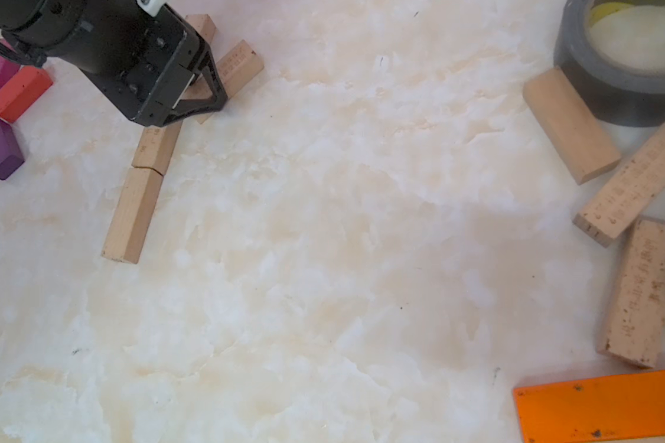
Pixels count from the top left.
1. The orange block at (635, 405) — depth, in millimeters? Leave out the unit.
205
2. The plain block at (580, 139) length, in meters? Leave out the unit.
0.077
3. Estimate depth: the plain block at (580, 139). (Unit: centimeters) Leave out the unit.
25.2
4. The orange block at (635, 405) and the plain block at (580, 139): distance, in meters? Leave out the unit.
0.149
